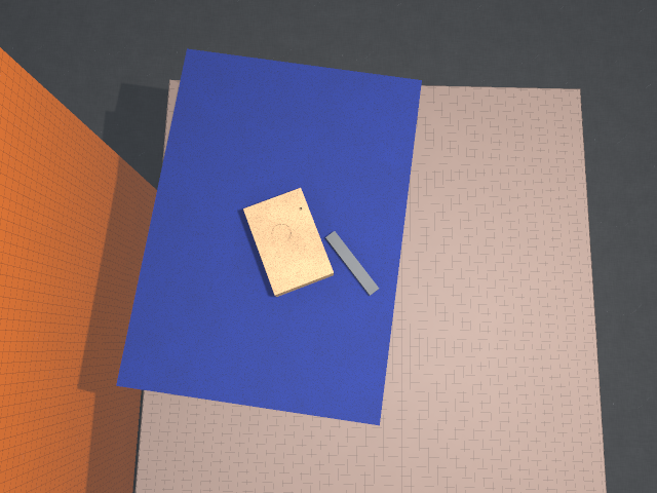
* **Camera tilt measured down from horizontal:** 80°
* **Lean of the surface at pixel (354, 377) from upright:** 90°
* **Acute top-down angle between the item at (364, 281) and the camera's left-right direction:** 53°
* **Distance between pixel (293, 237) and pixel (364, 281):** 14.6 cm
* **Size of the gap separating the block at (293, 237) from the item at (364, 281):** 1.0 cm
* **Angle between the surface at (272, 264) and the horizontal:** 0°
